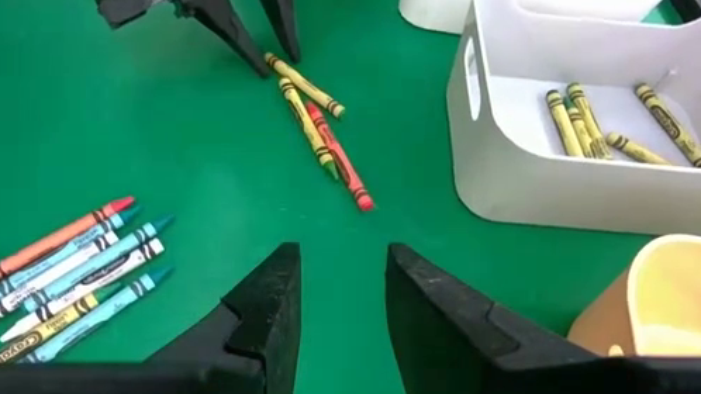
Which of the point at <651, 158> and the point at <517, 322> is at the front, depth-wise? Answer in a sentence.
Checking the point at <651, 158> against the point at <517, 322>, the one with less depth is the point at <517, 322>.
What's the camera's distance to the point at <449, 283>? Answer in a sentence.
The distance from the camera to the point at <449, 283> is 8.6 centimetres.
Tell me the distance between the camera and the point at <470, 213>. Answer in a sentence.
As far as I can tell, the point at <470, 213> is 29.8 centimetres from the camera.
